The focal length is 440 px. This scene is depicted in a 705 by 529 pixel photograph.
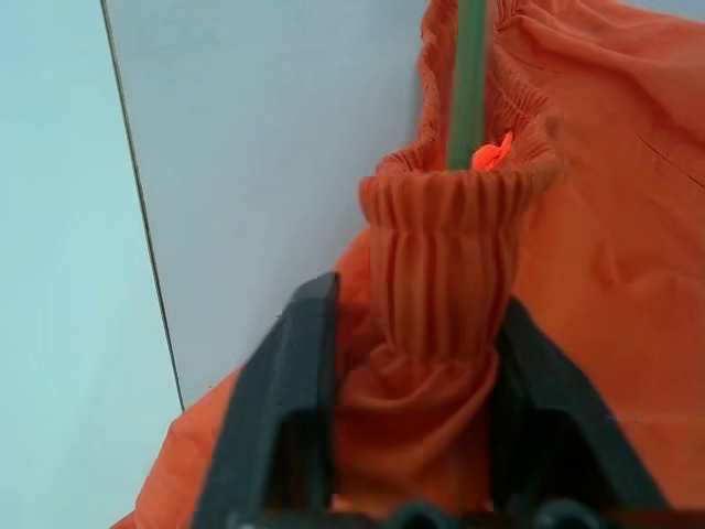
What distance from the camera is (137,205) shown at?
0.998 ft

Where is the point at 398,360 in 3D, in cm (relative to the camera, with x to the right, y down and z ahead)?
(0.8, 1.5, 7.0)

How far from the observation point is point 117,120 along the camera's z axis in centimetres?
32.0

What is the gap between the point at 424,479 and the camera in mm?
67

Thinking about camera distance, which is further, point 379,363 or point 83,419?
point 83,419

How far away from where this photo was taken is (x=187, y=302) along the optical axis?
11.03 inches

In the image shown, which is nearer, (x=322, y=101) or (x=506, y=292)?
(x=506, y=292)

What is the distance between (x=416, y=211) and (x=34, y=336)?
362 mm

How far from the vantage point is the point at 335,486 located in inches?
2.53

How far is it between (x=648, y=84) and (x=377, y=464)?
228mm

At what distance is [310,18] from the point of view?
0.894ft

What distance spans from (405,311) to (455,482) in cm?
2.8

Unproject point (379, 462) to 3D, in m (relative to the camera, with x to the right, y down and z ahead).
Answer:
(0.004, 0.031, 0.068)

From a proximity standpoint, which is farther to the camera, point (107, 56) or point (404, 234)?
point (107, 56)

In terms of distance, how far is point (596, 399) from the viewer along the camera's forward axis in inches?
2.43

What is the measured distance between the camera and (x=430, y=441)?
0.218 ft

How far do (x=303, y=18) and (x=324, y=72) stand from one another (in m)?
0.043

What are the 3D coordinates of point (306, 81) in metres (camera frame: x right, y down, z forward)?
(-0.027, -0.113, 0.267)

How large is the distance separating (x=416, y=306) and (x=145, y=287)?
10.68 inches

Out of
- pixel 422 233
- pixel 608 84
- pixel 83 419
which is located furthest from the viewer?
pixel 83 419

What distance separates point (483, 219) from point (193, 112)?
0.284 meters

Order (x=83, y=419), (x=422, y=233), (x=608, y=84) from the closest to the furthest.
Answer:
1. (x=422, y=233)
2. (x=608, y=84)
3. (x=83, y=419)

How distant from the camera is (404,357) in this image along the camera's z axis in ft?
0.230
